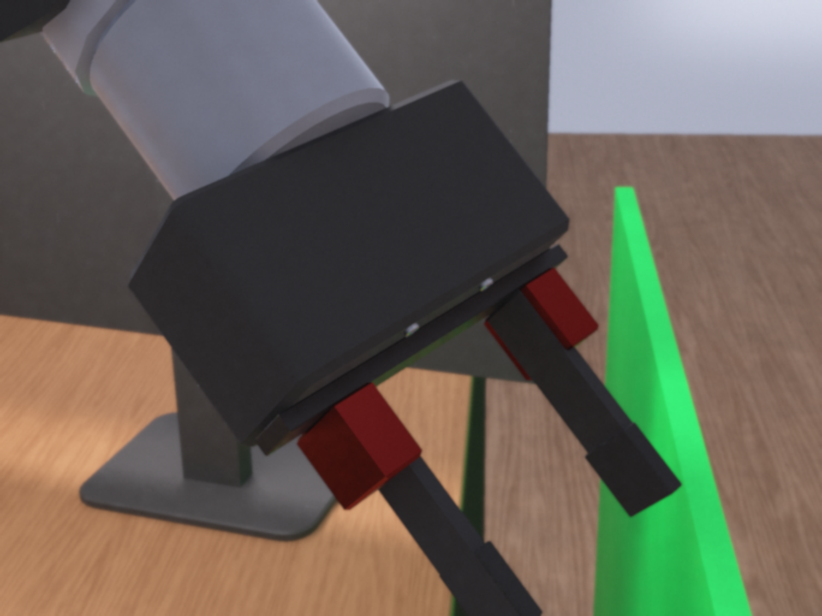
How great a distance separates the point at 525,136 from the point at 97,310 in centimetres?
41.9

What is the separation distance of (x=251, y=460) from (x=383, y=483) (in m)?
0.756

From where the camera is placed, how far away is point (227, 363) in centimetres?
34.4

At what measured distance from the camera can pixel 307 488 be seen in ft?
3.482

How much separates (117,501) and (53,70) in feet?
1.186

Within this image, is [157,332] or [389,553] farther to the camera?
[157,332]

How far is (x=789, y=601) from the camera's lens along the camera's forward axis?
206.6cm

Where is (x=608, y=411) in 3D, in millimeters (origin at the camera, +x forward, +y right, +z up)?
(387, 62, -33)

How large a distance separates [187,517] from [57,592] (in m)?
0.124

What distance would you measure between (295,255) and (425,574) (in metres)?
0.659

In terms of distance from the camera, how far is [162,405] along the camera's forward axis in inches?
48.56

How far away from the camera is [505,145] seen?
400mm

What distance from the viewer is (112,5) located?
0.360m

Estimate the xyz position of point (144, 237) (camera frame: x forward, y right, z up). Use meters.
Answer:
(1.031, -0.223, 0.059)

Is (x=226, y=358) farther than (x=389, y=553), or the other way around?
(x=389, y=553)

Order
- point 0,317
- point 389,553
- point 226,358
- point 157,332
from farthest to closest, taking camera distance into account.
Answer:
point 0,317 > point 157,332 > point 389,553 > point 226,358

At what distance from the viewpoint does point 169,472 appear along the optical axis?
1.090 meters

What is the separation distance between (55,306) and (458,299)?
788 mm

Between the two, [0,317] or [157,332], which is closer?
[157,332]

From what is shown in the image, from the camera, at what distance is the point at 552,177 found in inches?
171.65

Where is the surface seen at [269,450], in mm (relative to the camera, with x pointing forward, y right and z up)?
(343, -39, -40)

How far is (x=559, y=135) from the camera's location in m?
4.890

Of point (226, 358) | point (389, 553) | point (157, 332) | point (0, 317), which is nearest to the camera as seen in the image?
point (226, 358)
